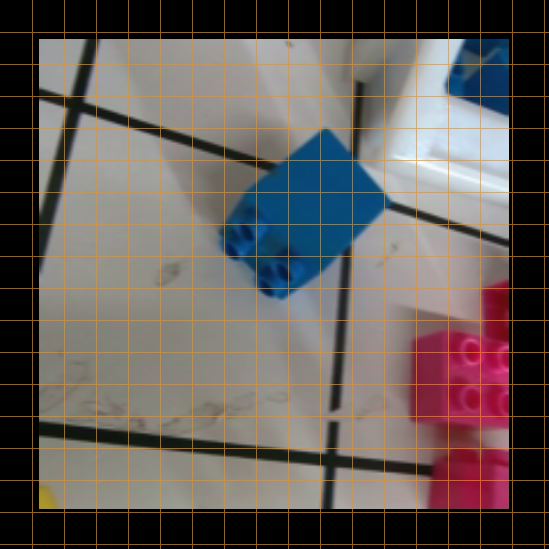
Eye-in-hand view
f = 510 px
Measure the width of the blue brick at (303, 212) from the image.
Around 3 cm across.
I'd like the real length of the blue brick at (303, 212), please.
It's 5 cm long.
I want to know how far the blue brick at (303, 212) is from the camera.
Its depth is about 15 cm.
